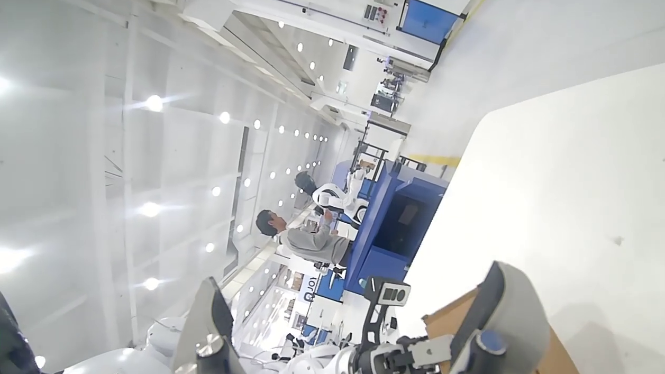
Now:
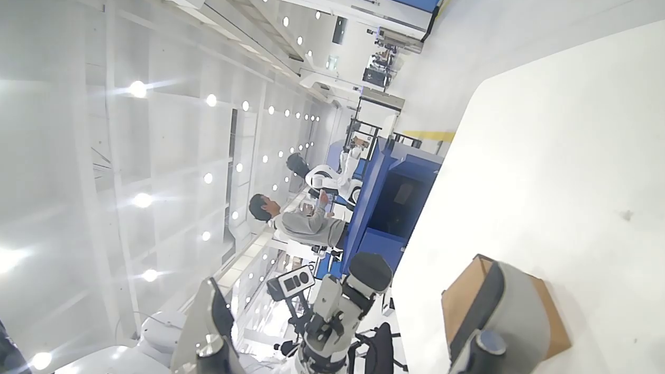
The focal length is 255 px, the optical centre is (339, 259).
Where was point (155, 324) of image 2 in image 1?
[161, 328]
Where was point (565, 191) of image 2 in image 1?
[565, 218]
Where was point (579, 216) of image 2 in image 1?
[577, 241]
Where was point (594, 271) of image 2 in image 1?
[592, 291]
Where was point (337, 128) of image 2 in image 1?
[344, 149]
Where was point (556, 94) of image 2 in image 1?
[557, 129]
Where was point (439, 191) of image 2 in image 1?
[445, 214]
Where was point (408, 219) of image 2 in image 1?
[412, 239]
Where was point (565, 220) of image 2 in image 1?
[565, 244]
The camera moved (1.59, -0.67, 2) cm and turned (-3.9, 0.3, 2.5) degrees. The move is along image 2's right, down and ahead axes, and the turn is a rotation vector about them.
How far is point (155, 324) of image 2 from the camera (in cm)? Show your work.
Match in image 1: (161, 328)
Lens distortion: too large to triangulate
Estimated depth ≈ 56.0 cm
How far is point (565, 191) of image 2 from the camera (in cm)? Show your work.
Match in image 1: (565, 218)
Lens distortion: small
Without the rotation = (565, 218) rotated by (3.9, -0.3, -2.5) degrees = (564, 190)
Disparity in x = 564 − 565 = -1 px, too small to triangulate
Estimated depth ≈ 28.0 cm
